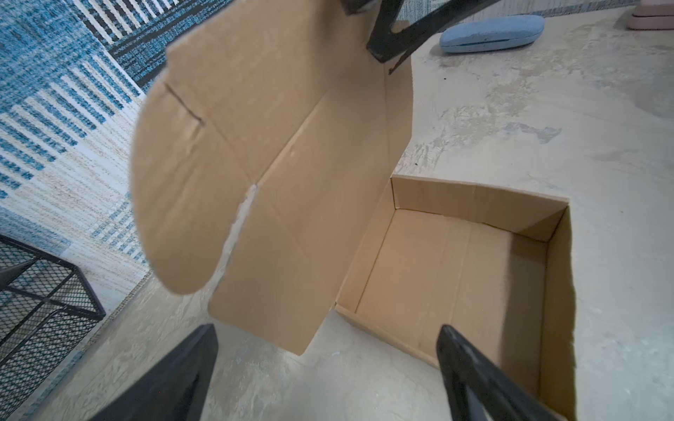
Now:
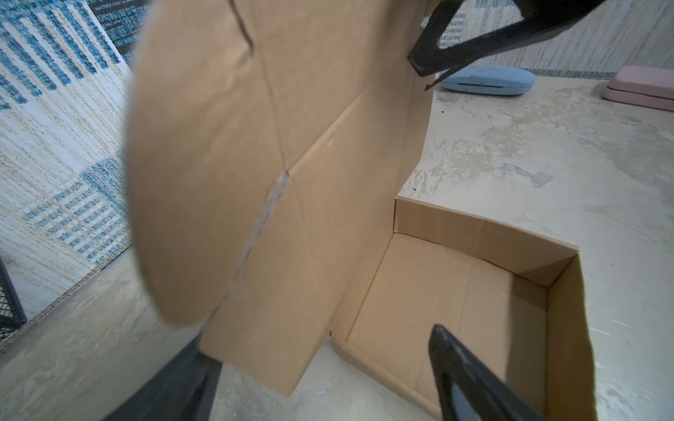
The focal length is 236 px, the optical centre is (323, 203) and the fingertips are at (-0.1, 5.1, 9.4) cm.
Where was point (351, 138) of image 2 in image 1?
[315, 143]
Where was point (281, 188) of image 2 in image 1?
[252, 198]
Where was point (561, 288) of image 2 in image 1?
[556, 241]
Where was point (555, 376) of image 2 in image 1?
[549, 323]
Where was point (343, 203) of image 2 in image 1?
[321, 192]
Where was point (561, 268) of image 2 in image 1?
[556, 222]
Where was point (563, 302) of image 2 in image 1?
[557, 254]
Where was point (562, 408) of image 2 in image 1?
[551, 350]
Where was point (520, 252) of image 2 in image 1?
[514, 211]
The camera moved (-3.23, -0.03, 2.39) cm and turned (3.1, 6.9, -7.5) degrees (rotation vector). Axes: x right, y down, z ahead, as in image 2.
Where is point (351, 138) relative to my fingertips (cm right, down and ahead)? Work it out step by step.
Match in image 1: (315, 143)
Lens distortion: small
Without the rotation = (315, 143) rotated by (-3.1, -6.9, 7.5) degrees = (294, 154)
Shift in x = 294 - 351 = -57 px
Pixels from centre = 294 - 323 = -29 px
Depth = (focal length * move right - pixels from centre * move ahead) / shift = (236 * (-3.23) - (-29) * 2.39) / (-57) = (-762.28 - (-69.31)) / (-57) = -692.97 / (-57) = 12.2 cm
Right of the camera: about 1.4 cm
Down from the camera: about -3.1 cm
Offset = (right, down, depth) - fingertips = (1.4, -3.1, 12.2) - (-0.1, 5.1, 9.4) = (1.5, -8.2, 2.8) cm
Between the fingers? no
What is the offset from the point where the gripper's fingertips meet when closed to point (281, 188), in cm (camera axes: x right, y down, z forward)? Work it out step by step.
Match in image 1: (252, 198)
Lens distortion: small
Without the rotation = (252, 198) rotated by (-3.1, -6.9, 7.5) degrees = (220, 199)
Shift in x = 220 - 281 = -61 px
Pixels from centre = 220 - 323 = -103 px
Depth = (focal length * move right - pixels from centre * move ahead) / shift = (236 * (-3.23) - (-103) * 2.39) / (-61) = (-762.28 - (-246.17)) / (-61) = -516.11 / (-61) = 8.5 cm
Right of the camera = (x - centre x) * depth / focal length = (281 - 323) * 8.5 / 236 = -1.5 cm
Down from the camera = (y - centre y) * depth / focal length = (188 - 203) * 8.5 / 236 = -0.5 cm
Offset = (right, down, depth) - fingertips = (-1.5, -0.5, 8.5) - (-0.1, 5.1, 9.4) = (-1.4, -5.6, -0.9) cm
Between the fingers? no
